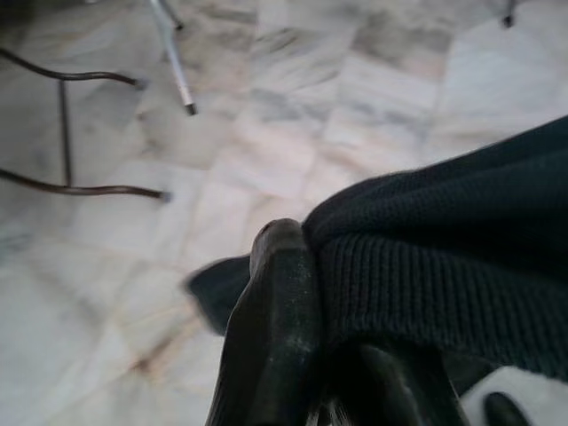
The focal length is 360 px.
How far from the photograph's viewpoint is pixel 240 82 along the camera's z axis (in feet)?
3.475

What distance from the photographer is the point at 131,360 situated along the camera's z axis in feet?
2.508

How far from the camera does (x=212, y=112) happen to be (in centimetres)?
101.5

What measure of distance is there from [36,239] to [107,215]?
179 millimetres

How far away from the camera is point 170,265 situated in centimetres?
83.4

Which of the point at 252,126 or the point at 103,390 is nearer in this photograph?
the point at 103,390

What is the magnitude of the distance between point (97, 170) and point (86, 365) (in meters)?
0.480

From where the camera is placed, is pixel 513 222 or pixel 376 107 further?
pixel 376 107

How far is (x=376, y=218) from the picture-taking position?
0.065 m

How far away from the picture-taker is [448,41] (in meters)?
1.079

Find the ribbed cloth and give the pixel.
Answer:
(445, 265)

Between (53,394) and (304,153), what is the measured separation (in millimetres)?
789

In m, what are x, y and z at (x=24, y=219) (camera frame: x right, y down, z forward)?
(-0.669, 0.018, 0.903)

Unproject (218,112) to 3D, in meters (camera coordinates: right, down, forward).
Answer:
(-0.197, -0.283, 1.014)

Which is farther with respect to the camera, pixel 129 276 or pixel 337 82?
pixel 337 82

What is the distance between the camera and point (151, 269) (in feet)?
2.737

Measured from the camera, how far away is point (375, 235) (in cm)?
6.3

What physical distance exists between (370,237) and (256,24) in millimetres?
1280
